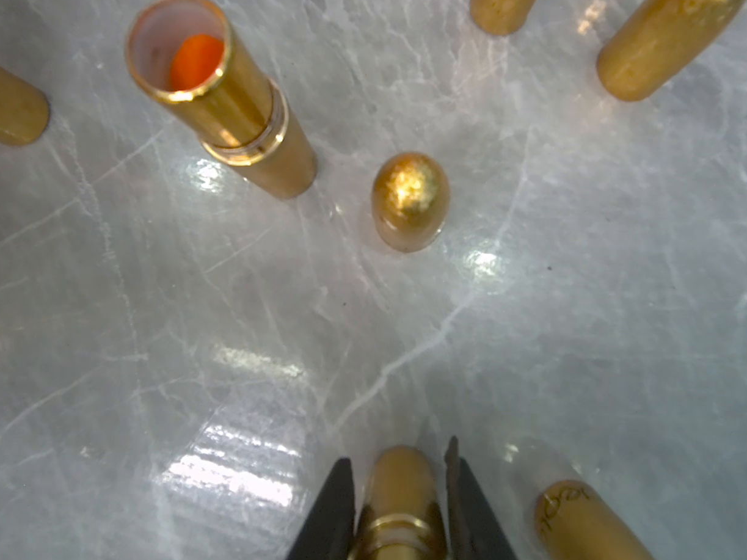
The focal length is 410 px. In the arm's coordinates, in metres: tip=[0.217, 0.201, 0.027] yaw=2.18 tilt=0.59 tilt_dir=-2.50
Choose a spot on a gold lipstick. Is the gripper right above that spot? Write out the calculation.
Gold lipstick: pixel (402, 497)
Spot straight below the gripper: (403, 480)
Gap right in the image ≈ 0.001 m
Gap up in the image ≈ 0.001 m
Image right, in the arm's axes = (cos(yaw), sin(yaw)) = (cos(2.18), sin(2.18)) = (-0.572, 0.820)
Image up, in the arm's axes = (-sin(yaw), cos(yaw)) = (-0.820, -0.572)
Move = gap right × image right + gap up × image up = 0.001 × (-0.572, 0.820) + 0.001 × (-0.820, -0.572) = (-0.001, 0.000) m
Goal = tip + move = (0.217, 0.201) + (-0.001, 0.000) = (0.216, 0.201) m
Length of the move = √((-0.001)² + 0.000²) = 0.001 m
Lined up (within 0.02 m)? 0.001 < 0.02, so yes
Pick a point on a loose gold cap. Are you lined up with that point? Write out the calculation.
Loose gold cap: pixel (601, 549)
Spot straight below the gripper: (403, 480)
Gap right in the image ≈ 0.043 m
Gap up in the image ≈ -0.010 m
Image right, in the arm's axes = (cos(yaw), sin(yaw)) = (cos(2.18), sin(2.18)) = (-0.572, 0.820)
Image up, in the arm's axes = (-sin(yaw), cos(yaw)) = (-0.820, -0.572)
Move = gap right × image right + gap up × image up = 0.043 × (-0.572, 0.820) + (-0.010) × (-0.820, -0.572) = (-0.016, 0.041) m
Goal = tip + move = (0.217, 0.201) + (-0.016, 0.041) = (0.201, 0.242) m
Length of the move = √((-0.016)² + 0.041²) = 0.044 m
Lined up (within 0.02 m)? 0.044 ≥ 0.02, so no
